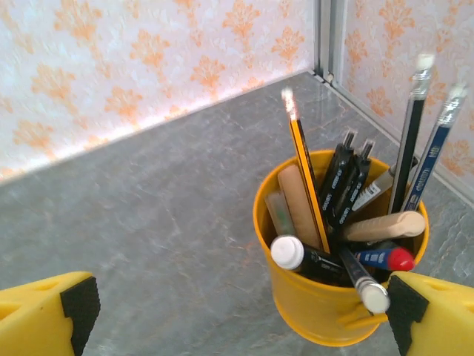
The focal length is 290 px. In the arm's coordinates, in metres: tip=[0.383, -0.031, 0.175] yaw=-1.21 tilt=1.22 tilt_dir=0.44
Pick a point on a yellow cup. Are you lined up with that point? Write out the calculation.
Yellow cup: pixel (329, 315)
Going straight down, the gripper lands: below the picture
Error right in the picture ≈ 0.033 m
Error up in the picture ≈ 0.016 m
Picture right, in the arm's axes = (cos(yaw), sin(yaw)) = (cos(-1.21), sin(-1.21)) = (0.353, -0.936)
Picture up, in the arm's axes = (-sin(yaw), cos(yaw)) = (0.936, 0.353)
Move = error right × picture right + error up × picture up = 0.033 × (0.353, -0.936) + 0.016 × (0.936, 0.353) = (0.027, -0.025) m
New position = tip + move = (0.383, -0.031) + (0.027, -0.025) = (0.410, -0.056) m
Distance to move = √(0.027² + (-0.025)²) = 0.037 m
Lined up (within 0.02 m)? 0.037 ≥ 0.02, so no
